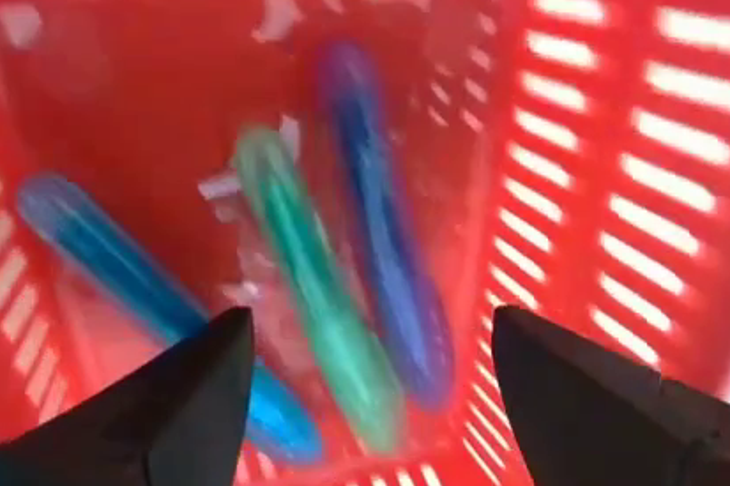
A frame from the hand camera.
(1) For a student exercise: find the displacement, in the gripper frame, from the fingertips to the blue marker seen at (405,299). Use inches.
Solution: Move the gripper 0.3 in to the right, 0.1 in up and 0.5 in forward.
